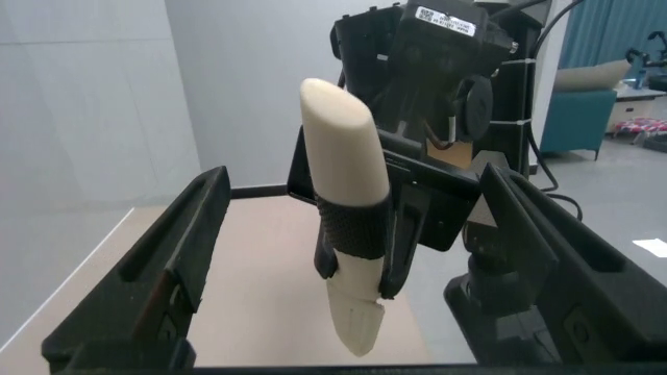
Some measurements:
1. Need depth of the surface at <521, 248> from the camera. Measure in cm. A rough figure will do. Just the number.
10
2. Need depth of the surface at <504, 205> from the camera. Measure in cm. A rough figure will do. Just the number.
11
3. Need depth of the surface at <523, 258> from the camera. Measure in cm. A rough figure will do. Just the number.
10
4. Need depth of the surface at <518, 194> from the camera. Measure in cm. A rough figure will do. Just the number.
11
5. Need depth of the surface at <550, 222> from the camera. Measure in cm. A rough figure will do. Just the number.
10
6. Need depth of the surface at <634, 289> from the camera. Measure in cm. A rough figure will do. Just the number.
7
